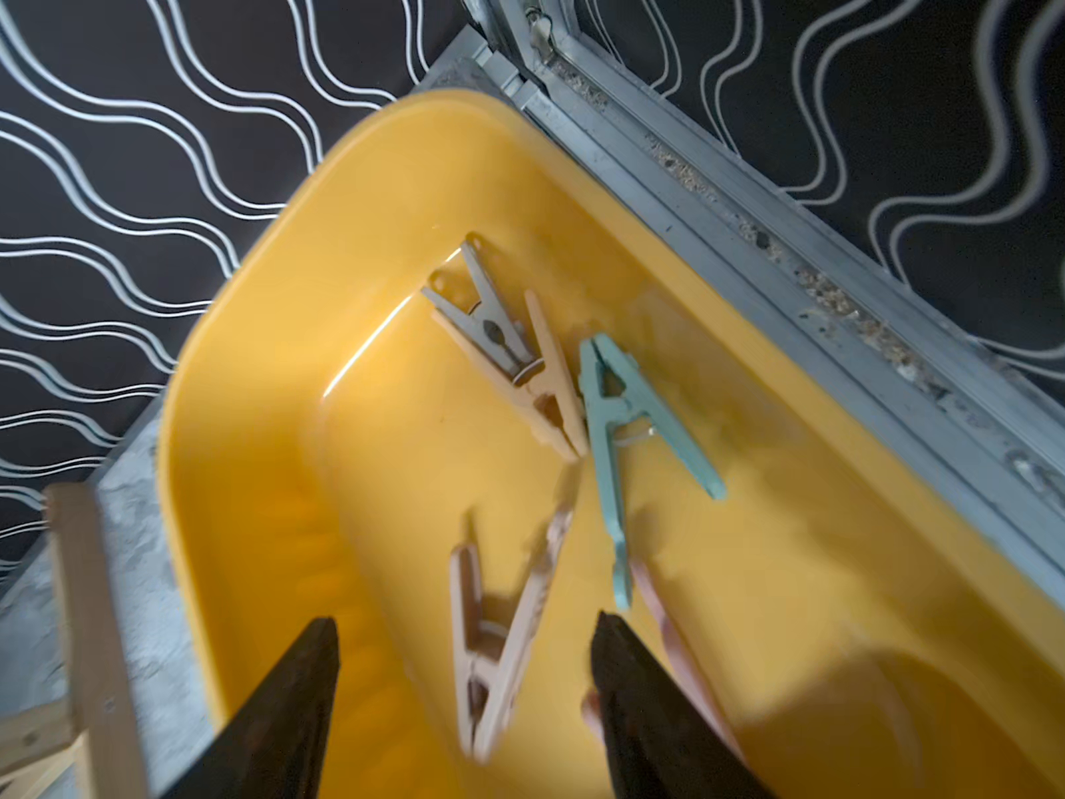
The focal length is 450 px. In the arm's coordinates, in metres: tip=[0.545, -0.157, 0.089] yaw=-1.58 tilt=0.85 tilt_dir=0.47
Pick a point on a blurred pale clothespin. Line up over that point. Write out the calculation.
Blurred pale clothespin: at (523, 628)
Spot straight below the gripper: (557, 605)
Error right in the picture ≈ -0.009 m
Error up in the picture ≈ -0.006 m
Picture right, in the arm's axes = (cos(yaw), sin(yaw)) = (cos(-1.58), sin(-1.58)) = (-0.009, -1.000)
Picture up, in the arm's axes = (-sin(yaw), cos(yaw)) = (1.000, -0.009)
Move = error right · picture right + error up · picture up = -0.009 · (-0.009, -1.000) + (-0.006) · (1.000, -0.009) = (-0.006, 0.009) m
Goal = tip + move = (0.545, -0.157) + (-0.006, 0.009) = (0.539, -0.148) m
Length of the move = √((-0.006)² + 0.009²) = 0.011 m
Lined up before moving (within 0.02 m)? 0.011 < 0.02, so yes
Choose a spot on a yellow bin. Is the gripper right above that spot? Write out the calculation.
Yellow bin: at (237, 387)
Spot straight below the gripper: (557, 605)
Error right in the picture ≈ -0.116 m
Error up in the picture ≈ 0.071 m
Picture right, in the arm's axes = (cos(yaw), sin(yaw)) = (cos(-1.58), sin(-1.58)) = (-0.009, -1.000)
Picture up, in the arm's axes = (-sin(yaw), cos(yaw)) = (1.000, -0.009)
Move = error right · picture right + error up · picture up = -0.116 · (-0.009, -1.000) + 0.071 · (1.000, -0.009) = (0.072, 0.115) m
Goal = tip + move = (0.545, -0.157) + (0.072, 0.115) = (0.617, -0.042) m
Length of the move = √(0.072² + 0.115²) = 0.136 m
Lined up (within 0.02 m)? 0.136 ≥ 0.02, so no
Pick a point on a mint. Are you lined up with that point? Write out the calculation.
Mint: at (618, 407)
Spot straight below the gripper: (557, 605)
Error right in the picture ≈ 0.025 m
Error up in the picture ≈ 0.055 m
Picture right, in the arm's axes = (cos(yaw), sin(yaw)) = (cos(-1.58), sin(-1.58)) = (-0.009, -1.000)
Picture up, in the arm's axes = (-sin(yaw), cos(yaw)) = (1.000, -0.009)
Move = error right · picture right + error up · picture up = 0.025 · (-0.009, -1.000) + 0.055 · (1.000, -0.009) = (0.055, -0.025) m
Goal = tip + move = (0.545, -0.157) + (0.055, -0.025) = (0.600, -0.182) m
Length of the move = √(0.055² + (-0.025)²) = 0.060 m
Lined up (within 0.02 m)? 0.060 ≥ 0.02, so no
